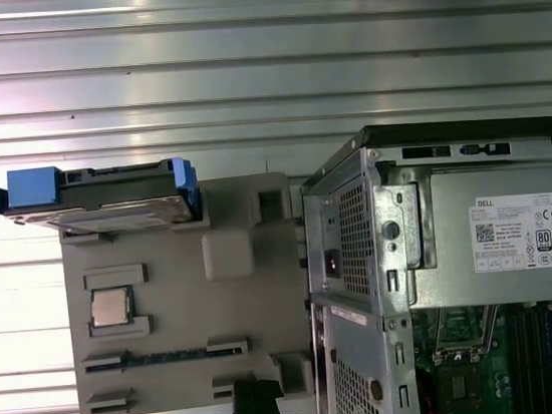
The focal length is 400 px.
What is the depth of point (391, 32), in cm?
39.3
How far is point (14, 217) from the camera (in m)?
0.223
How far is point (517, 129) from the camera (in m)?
0.217
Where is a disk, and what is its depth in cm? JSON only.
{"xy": [95, 195], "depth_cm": 22.3}
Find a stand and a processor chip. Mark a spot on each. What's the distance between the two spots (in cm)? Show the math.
Stand: pixel (180, 301), depth ~ 36.8 cm
Processor chip: pixel (109, 309), depth ~ 35.6 cm
Gap across the image ~ 6.2 cm
Depth gap = 36.8 - 35.6 = 1.2 cm
Straight-line distance = sqrt(gap across the image**2 + depth gap**2) = sqrt(6.2**2 + 1.2**2) = 6.3 cm
